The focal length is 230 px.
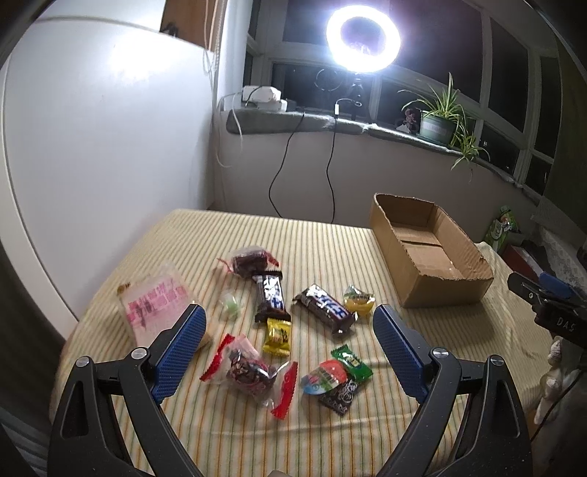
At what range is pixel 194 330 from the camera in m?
0.09

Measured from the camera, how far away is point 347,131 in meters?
0.60

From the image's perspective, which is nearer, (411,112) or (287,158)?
(287,158)

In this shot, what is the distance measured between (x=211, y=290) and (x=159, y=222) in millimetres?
216

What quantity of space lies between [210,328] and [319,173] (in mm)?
583

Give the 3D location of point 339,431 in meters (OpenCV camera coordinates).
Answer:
(0.044, 0.166, 0.145)

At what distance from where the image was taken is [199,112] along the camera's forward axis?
0.51m

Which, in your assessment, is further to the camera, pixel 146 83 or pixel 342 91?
pixel 342 91

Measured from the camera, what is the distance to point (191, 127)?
49.5 cm

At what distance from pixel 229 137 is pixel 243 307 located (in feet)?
1.87

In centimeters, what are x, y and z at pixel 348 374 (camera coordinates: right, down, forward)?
(5.7, 12.6, 18.7)

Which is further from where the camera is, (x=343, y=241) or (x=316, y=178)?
(x=316, y=178)

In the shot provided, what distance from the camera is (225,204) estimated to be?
2.501ft

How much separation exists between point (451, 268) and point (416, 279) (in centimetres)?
17.8

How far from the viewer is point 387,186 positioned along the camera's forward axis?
2.274 ft

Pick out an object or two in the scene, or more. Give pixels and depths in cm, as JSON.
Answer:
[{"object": "open cardboard box", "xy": [429, 252], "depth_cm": 38.6}, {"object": "striped tablecloth", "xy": [330, 235], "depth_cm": 41.2}, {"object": "pink wafer pack", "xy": [152, 306], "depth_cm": 19.8}, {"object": "jelly cup", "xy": [358, 298], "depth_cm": 26.8}, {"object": "yellow candy", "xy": [277, 337], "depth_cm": 21.5}]

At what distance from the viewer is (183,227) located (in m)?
0.39

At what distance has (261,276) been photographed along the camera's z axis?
285 mm
